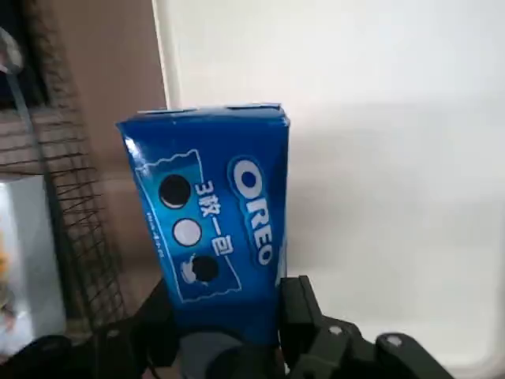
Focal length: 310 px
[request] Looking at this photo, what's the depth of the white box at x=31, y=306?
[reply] 0.256 m
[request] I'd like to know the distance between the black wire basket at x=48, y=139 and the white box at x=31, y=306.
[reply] 0.143 m
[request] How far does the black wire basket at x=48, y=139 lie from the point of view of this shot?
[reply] 0.262 m
